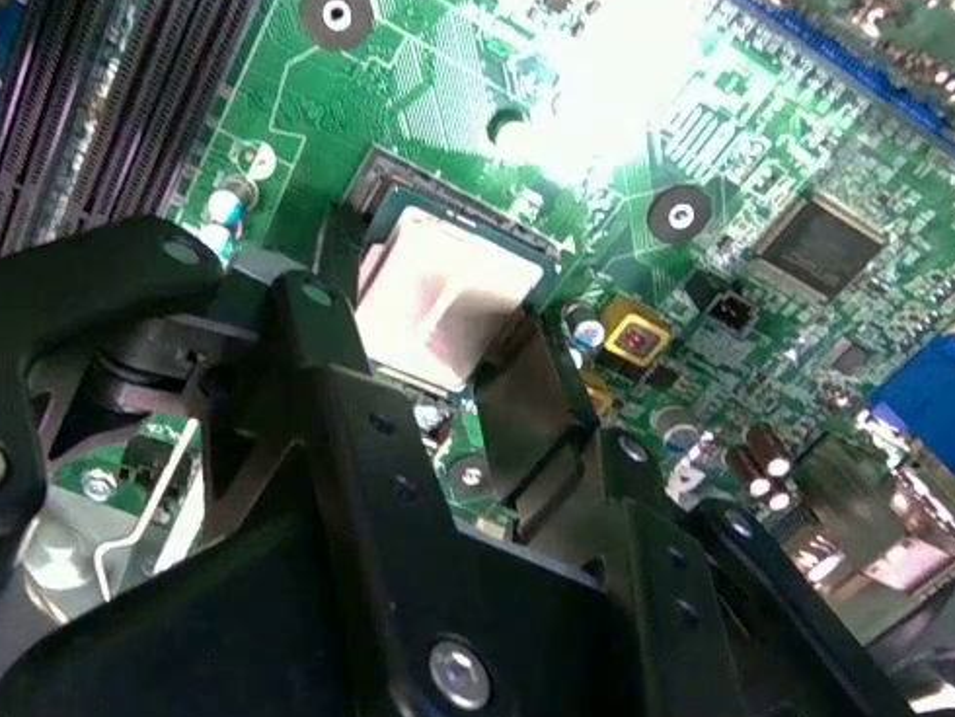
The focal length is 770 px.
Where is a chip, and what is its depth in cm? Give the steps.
Position in the image: (817, 246)
Opposite edges: (794, 285), (845, 211)
Apparent size = sqrt((845 - 794)^2 + (285 - 211)^2) = 90 px
True size ≈ 1.7 cm
Distance from the camera = focal length * true size / apparent size = 770 * 1.7 / 90 = 14.5 cm
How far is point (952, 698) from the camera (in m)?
0.130
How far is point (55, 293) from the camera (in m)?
0.090
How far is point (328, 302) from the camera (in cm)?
11.3
